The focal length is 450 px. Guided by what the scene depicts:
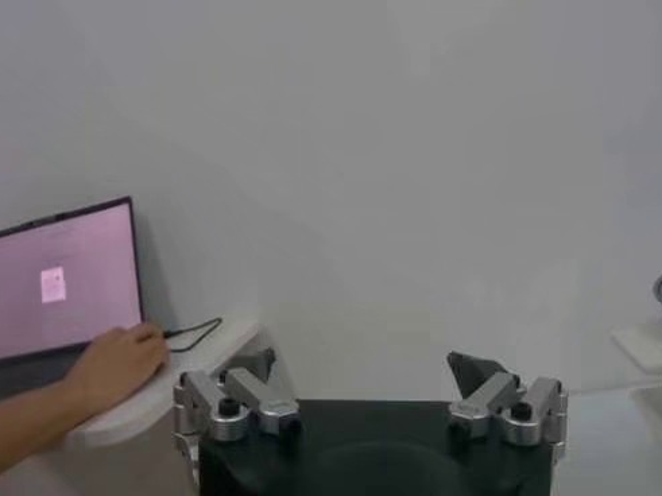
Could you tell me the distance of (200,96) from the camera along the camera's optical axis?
28.40 inches

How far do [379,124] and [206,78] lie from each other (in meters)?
0.289

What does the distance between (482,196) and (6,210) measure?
33.40 inches

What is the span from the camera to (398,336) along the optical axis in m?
0.698

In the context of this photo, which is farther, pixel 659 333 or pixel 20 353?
pixel 20 353

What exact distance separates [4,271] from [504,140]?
2.857ft

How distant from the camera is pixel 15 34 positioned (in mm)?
785

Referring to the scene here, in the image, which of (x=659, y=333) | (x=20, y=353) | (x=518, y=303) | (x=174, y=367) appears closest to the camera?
(x=659, y=333)

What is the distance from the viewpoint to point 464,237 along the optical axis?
2.156 ft

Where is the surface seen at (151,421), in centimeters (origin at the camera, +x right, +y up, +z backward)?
(-17.8, -17.2, -44.4)

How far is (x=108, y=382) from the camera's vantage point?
48.6 centimetres

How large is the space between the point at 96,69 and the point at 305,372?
2.033 feet

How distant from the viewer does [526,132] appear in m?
0.619

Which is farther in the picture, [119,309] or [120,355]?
[119,309]

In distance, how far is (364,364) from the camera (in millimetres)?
716

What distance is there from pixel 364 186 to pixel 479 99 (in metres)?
0.207

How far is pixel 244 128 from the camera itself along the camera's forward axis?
2.334ft

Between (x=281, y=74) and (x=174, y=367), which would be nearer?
(x=174, y=367)

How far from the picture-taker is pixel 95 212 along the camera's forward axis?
75.8cm

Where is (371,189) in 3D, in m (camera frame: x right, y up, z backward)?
(0.063, 0.089, -0.678)

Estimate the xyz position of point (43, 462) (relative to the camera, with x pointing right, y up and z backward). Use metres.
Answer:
(-0.557, -0.417, -0.870)

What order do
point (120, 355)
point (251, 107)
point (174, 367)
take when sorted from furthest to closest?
point (251, 107) > point (174, 367) > point (120, 355)

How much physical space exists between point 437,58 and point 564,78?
6.95 inches
